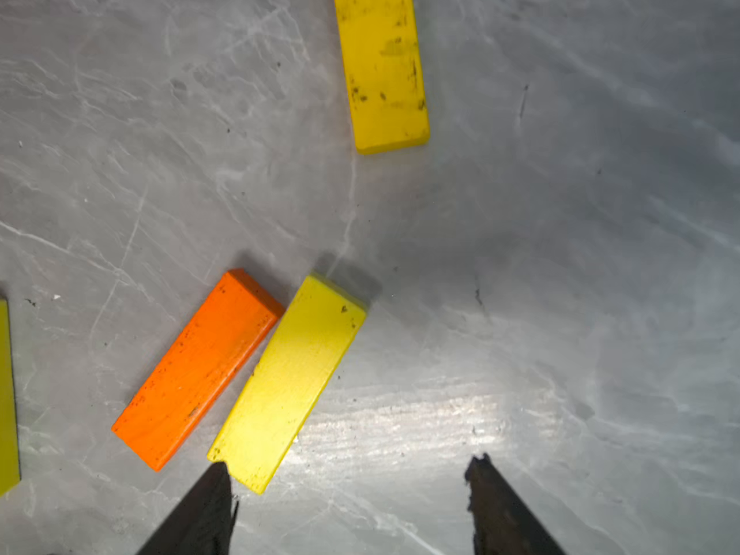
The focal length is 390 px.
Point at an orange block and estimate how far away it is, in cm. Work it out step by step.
Location: (239, 312)
Opposite edges: (133, 450), (259, 286)
Span in the image = sqrt((259 - 133)^2 + (450 - 286)^2) = 207 px
Real span ≈ 9.2 cm
Distance = focal length * real span / span in the image = 390 * 9.2 / 207 = 17.3 cm
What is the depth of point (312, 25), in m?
0.17
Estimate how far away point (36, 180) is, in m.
0.19
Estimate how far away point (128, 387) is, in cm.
19.0
